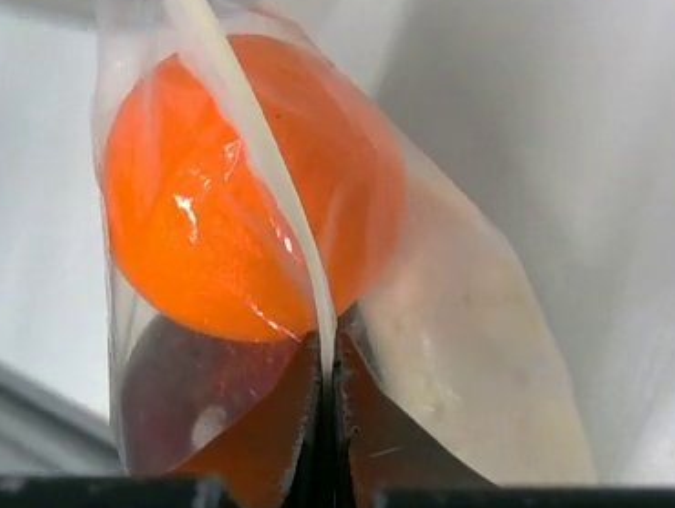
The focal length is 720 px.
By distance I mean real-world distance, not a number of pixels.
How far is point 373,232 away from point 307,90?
36mm

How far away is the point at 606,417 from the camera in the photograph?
29.7cm

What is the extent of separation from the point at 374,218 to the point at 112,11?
256mm

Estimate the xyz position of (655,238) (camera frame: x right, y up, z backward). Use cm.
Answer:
(13.0, 0.6, -29.2)

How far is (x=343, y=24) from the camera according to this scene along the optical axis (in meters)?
0.336

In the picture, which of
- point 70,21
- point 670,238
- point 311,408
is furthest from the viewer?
point 70,21

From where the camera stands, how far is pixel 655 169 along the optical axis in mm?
292

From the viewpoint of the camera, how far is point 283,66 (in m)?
0.168

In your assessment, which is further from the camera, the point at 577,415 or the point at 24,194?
the point at 24,194

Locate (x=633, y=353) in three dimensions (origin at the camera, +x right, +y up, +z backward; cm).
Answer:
(12.3, -4.1, -29.4)

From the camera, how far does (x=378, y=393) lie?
11.6 centimetres

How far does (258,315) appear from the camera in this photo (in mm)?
156

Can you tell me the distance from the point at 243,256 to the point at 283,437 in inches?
2.58

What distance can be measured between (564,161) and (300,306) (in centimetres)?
18.6

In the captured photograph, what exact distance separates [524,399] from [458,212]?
0.084m

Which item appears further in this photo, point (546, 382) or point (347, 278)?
point (546, 382)

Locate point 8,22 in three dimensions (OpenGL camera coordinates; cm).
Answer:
(-18.3, 12.8, -40.0)

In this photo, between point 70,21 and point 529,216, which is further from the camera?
point 70,21

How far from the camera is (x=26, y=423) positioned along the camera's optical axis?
39.8cm

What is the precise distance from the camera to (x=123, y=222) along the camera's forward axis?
164 millimetres

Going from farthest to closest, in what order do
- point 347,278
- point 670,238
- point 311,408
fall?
point 670,238 > point 347,278 > point 311,408

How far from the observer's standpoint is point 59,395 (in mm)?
389

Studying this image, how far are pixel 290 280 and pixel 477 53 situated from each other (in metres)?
0.197
